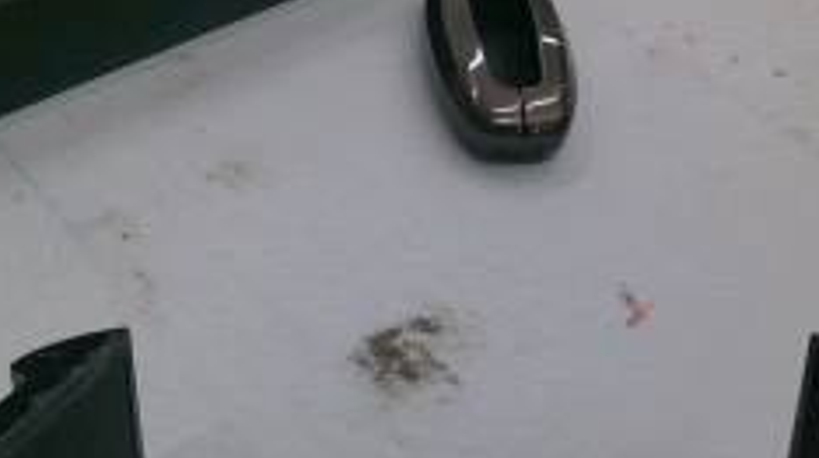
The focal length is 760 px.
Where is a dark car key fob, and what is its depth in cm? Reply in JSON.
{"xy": [498, 43], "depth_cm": 22.0}
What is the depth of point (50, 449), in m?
0.075
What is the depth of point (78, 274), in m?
0.181
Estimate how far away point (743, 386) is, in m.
0.170
